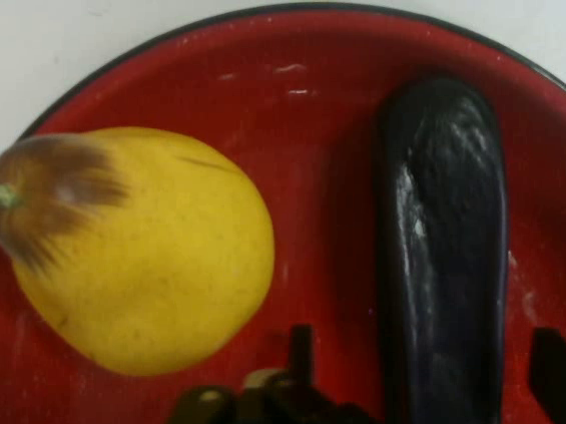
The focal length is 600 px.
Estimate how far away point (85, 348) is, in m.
0.17
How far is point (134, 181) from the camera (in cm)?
15.4
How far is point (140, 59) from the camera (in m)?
0.19
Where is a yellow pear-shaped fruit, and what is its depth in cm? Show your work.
Position in the image: (141, 252)
Edges: (10, 257), (274, 245)
Apparent span = √((274 - 10)² + (257 - 245)²) = 264 px
Real span ≈ 7.2 cm
Depth = focal length × real span / apparent span = 600 × 7.2 / 264 = 16.4 cm
